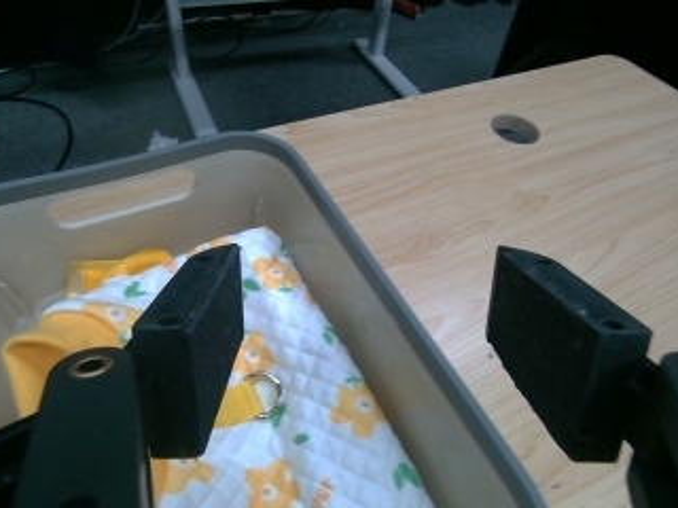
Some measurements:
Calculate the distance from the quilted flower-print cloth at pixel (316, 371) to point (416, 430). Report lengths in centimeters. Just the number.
5.7
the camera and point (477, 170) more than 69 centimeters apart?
no
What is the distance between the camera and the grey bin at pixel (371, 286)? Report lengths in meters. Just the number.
0.226
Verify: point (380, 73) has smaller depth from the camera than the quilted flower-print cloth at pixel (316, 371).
no
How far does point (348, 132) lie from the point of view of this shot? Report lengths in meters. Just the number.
0.433
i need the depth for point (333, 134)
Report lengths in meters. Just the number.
0.429
